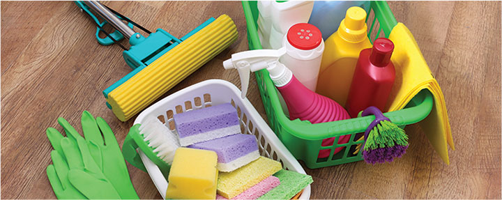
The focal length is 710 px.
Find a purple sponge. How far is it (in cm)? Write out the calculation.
Location: (231, 150)
Endpoints: (188, 146), (259, 152)
Size in the image = √((259 - 188)² + (152 - 146)²) = 71 px
True size ≈ 10.2 cm
Distance from the camera = focal length · true size / size in the image = 710 · 10.2 / 71 = 102.0 cm
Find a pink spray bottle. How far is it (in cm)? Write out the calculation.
Location: (290, 90)
Endpoints: (236, 53), (348, 136)
Size in the image = √((348 - 236)² + (136 - 53)²) = 139 px
True size ≈ 20.0 cm
Distance from the camera = focal length · true size / size in the image = 710 · 20.0 / 139 = 102.2 cm
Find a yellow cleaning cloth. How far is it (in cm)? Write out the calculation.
Location: (413, 84)
Endpoints: (394, 27), (448, 164)
Size in the image = √((448 - 394)² + (164 - 27)²) = 147 px
True size ≈ 21.1 cm
Distance from the camera = focal length · true size / size in the image = 710 · 21.1 / 147 = 101.9 cm
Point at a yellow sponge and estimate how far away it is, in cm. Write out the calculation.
Location: (172, 67)
Endpoints: (112, 109), (233, 23)
Size in the image = √((233 - 112)² + (109 - 23)²) = 148 px
True size ≈ 24.5 cm
Distance from the camera = focal length · true size / size in the image = 710 · 24.5 / 148 = 117.5 cm
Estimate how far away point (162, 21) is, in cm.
133.2
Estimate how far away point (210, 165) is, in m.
0.980
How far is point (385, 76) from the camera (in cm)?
100.2
